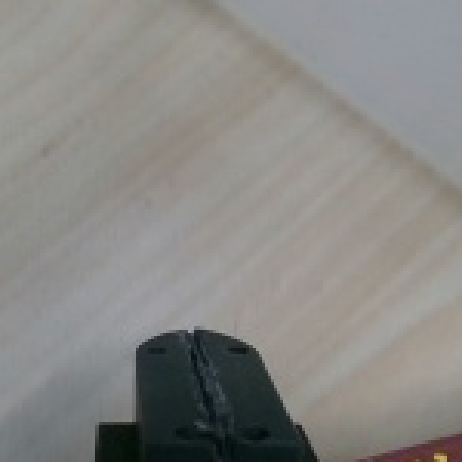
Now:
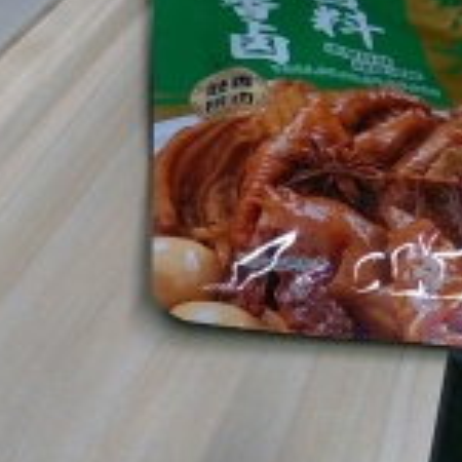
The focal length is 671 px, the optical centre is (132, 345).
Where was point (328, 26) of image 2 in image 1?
out of view
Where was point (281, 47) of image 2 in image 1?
out of view
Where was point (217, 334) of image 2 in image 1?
out of view
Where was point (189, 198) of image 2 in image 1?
out of view
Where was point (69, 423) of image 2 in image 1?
out of view
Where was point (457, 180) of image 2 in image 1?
out of view
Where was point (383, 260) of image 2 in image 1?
out of view
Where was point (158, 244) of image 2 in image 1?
out of view
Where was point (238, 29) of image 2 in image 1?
out of view
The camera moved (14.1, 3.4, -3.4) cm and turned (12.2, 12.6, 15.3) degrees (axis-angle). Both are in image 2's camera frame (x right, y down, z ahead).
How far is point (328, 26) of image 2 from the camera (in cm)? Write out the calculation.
Match in image 1: out of view, so can't triangulate
Depth: about 24.6 cm
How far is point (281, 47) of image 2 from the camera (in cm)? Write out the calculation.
Match in image 1: out of view, so can't triangulate
Depth: about 23.2 cm
